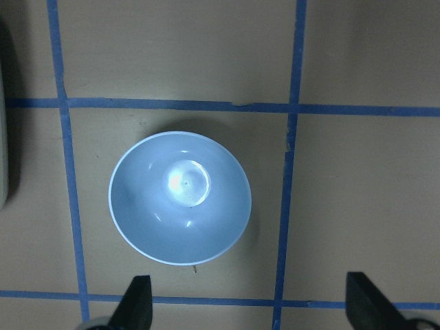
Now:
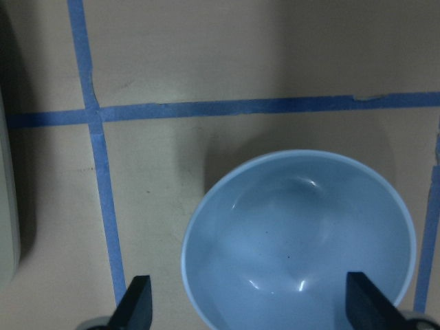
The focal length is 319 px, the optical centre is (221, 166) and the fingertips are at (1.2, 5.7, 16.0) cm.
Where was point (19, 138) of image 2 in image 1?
[13, 114]
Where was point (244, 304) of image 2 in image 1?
[153, 233]
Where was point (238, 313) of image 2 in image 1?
[147, 237]
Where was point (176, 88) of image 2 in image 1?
[118, 89]
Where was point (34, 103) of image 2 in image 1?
[24, 92]
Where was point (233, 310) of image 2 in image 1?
[144, 235]
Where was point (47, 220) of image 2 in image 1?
[28, 172]
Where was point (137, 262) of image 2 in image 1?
[89, 206]
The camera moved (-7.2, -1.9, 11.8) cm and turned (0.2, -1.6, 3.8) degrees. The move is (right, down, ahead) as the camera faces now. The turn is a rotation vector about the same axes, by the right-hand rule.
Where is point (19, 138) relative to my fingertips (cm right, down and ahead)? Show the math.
Same point in image 1: (13, 114)
Lens distortion: small
With the camera's turn undone = (13, 114) rotated by (-0.2, 1.6, -3.8) degrees = (23, 129)
Shift in y = 129 - 138 = -9 px, too small to triangulate
Depth ~ 22.3 cm
Right of the camera = (x - centre x) * depth / focal length = (19 - 221) * 22.3 / 319 = -14.1 cm
Down from the camera = (y - centre y) * depth / focal length = (138 - 166) * 22.3 / 319 = -2.0 cm
Offset = (right, down, depth) - fingertips = (-14.1, -2.0, 22.3) - (1.2, 5.7, 16.0) = (-15.3, -7.7, 6.3) cm
Between the fingers? no
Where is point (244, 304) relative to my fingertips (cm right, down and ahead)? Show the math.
Same point in image 1: (153, 233)
Lens distortion: small
With the camera's turn undone = (153, 233) rotated by (-0.2, 1.6, -3.8) degrees = (167, 238)
Shift in x = 167 - 244 = -77 px
Pixels from centre = 167 - 221 = -54 px
Depth = (focal length * move right - pixels from centre * move ahead) / shift = (319 * (-7.2) - (-54) * 11.8) / (-77) = (-2296.8 - (-637.2)) / (-77) = -1659.6 / (-77) = 21.6 cm
Right of the camera = (x - centre x) * depth / focal length = (244 - 221) * 21.6 / 319 = 1.6 cm
Down from the camera = (y - centre y) * depth / focal length = (304 - 166) * 21.6 / 319 = 9.3 cm
Offset = (right, down, depth) - fingertips = (1.6, 9.3, 21.6) - (1.2, 5.7, 16.0) = (0.4, 3.6, 5.6) cm
Between the fingers? no
